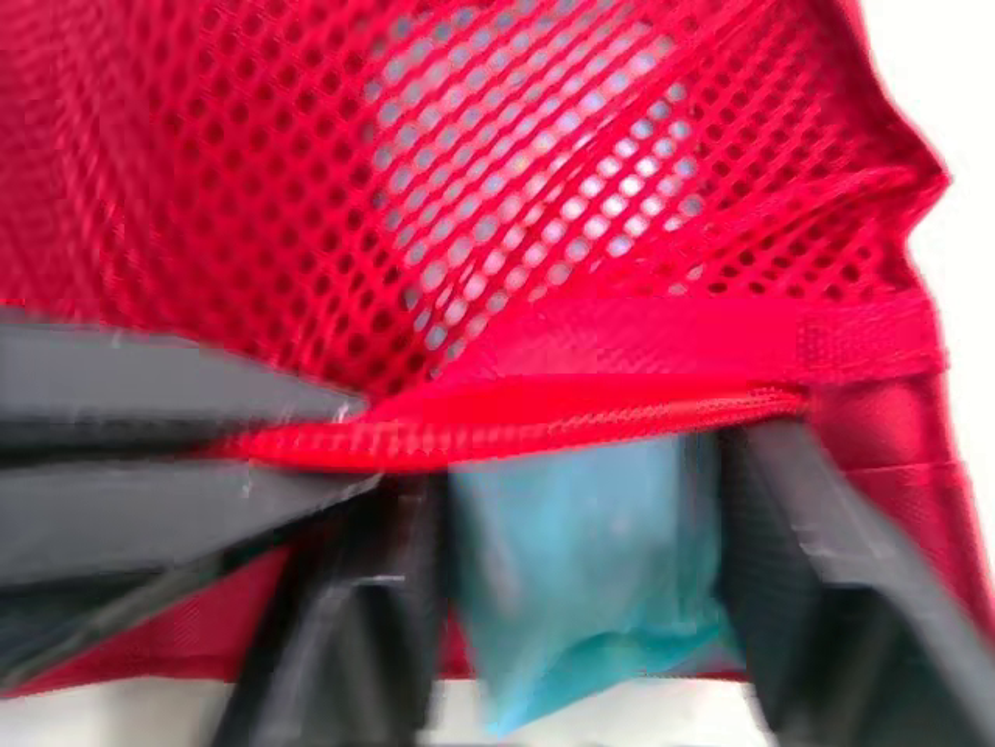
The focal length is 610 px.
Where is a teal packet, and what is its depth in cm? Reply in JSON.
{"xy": [583, 609], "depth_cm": 7.5}
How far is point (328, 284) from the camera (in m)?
0.107
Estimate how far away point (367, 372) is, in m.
0.101
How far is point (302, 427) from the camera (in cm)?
6.2
